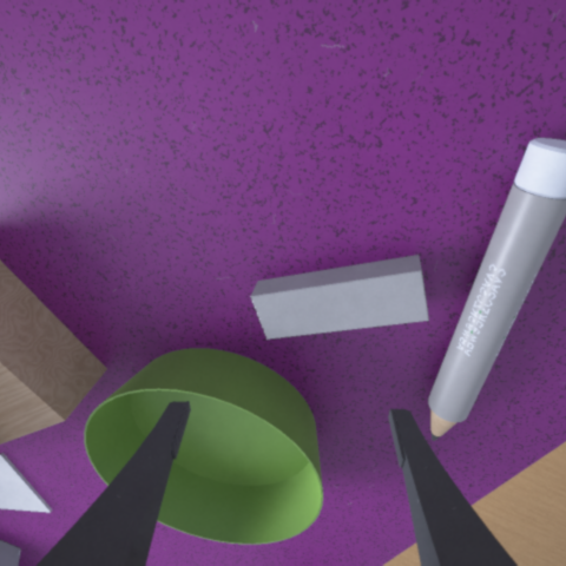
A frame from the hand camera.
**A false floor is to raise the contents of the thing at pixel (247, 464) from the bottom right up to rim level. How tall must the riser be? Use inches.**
about 1.3 inches

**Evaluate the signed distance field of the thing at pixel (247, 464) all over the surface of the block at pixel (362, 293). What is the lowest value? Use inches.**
about 1.0 inches

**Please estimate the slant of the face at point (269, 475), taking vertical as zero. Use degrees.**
about 90°

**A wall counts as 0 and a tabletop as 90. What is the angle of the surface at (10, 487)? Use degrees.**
about 90°

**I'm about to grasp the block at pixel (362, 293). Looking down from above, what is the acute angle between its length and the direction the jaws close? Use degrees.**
about 18°

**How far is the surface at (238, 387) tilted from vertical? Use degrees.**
about 12°

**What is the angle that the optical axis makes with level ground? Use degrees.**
about 56°

